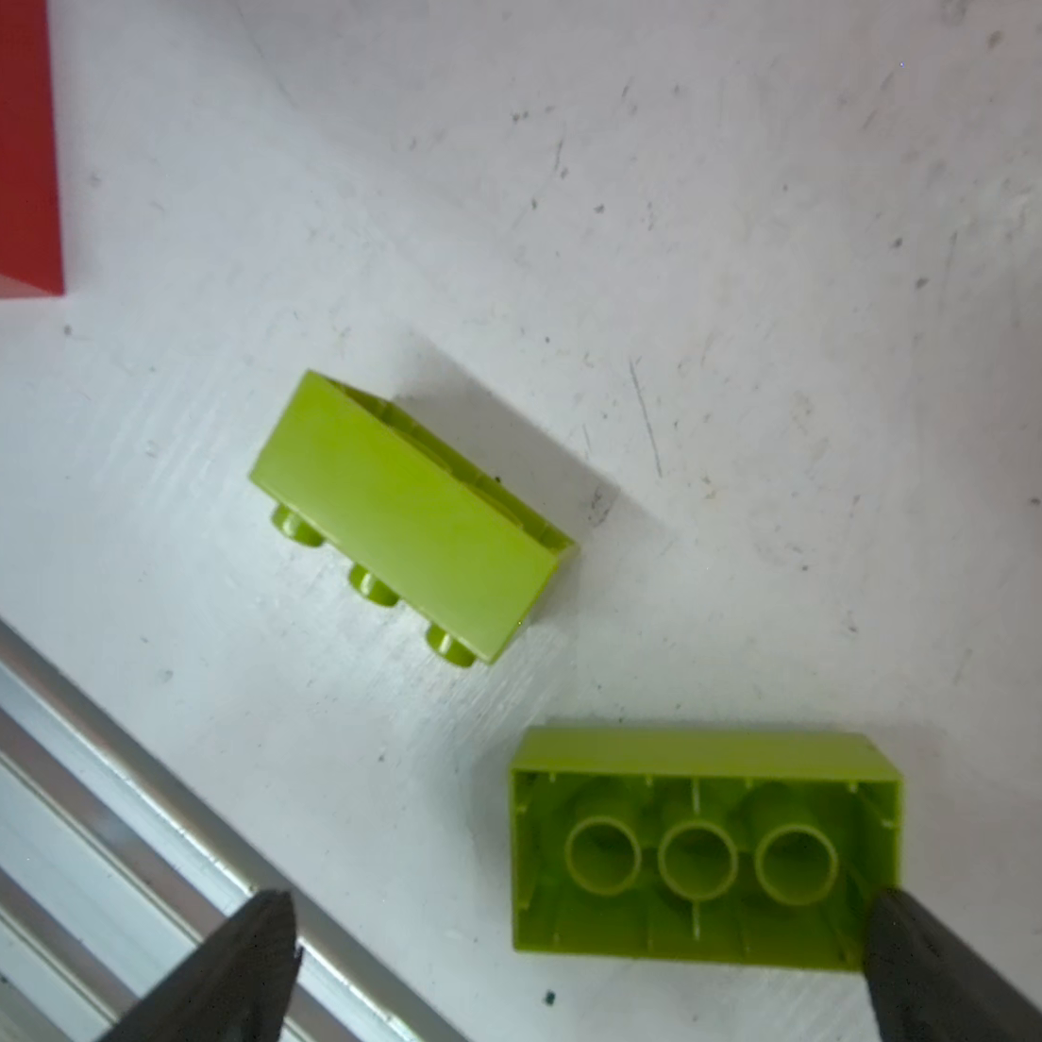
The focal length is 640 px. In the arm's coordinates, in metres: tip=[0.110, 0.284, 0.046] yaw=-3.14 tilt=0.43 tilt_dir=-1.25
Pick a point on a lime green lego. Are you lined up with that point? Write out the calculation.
Lime green lego: pixel (693, 843)
Going straight down, the gripper lands at: (579, 868)
Offset right in the image ≈ 0.019 m
Offset up in the image ≈ 0.003 m
Image right, in the arm's axes = (cos(yaw), sin(yaw)) = (cos(-3.14), sin(-3.14)) = (-1.000, -0.002)
Image up, in the arm's axes = (-sin(yaw), cos(yaw)) = (0.002, -1.000)
Move = offset right · image right + offset up · image up = 0.019 · (-1.000, -0.002) + 0.003 · (0.002, -1.000) = (-0.019, -0.003) m
New position = tip + move = (0.110, 0.284) + (-0.019, -0.003) = (0.091, 0.281) m
Distance to move = √((-0.019)² + (-0.003)²) = 0.019 m
Lined up (within 0.02 m)? 0.019 < 0.02, so yes
